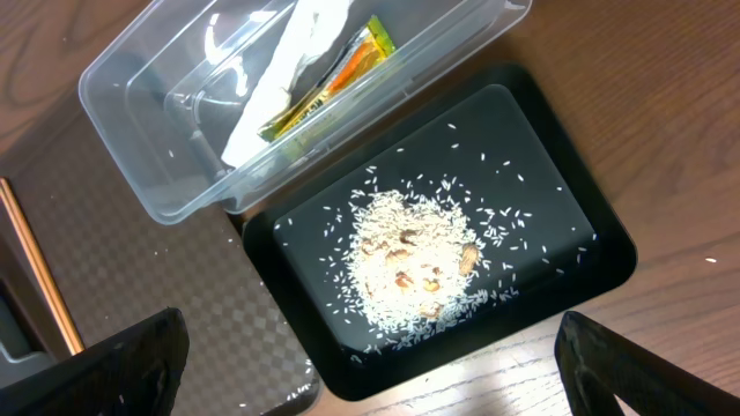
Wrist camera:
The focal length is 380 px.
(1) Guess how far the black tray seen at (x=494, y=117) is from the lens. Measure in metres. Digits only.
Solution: 0.305
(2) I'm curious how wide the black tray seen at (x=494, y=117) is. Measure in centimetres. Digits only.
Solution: 19.9
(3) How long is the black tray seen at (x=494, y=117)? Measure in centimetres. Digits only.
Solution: 28.3
